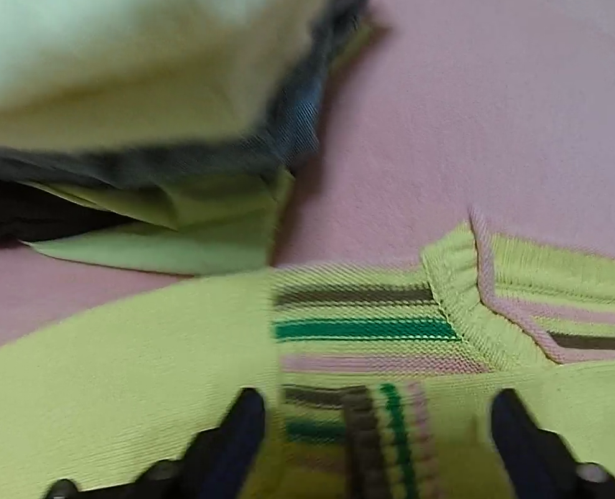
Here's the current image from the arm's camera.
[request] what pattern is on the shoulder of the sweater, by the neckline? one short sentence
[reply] It has horizontal brown, green and pink stripes on yellow-green knit.
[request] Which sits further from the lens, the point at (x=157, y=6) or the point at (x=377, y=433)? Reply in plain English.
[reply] Looks like the point at (x=377, y=433).
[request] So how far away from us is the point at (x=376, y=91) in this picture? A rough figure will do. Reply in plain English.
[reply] Estimated at 223 millimetres.
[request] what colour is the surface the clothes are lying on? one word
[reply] Pink
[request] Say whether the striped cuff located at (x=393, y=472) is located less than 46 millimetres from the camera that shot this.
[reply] nope
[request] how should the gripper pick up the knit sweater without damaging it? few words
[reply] Pinch gently, don't snag the knit
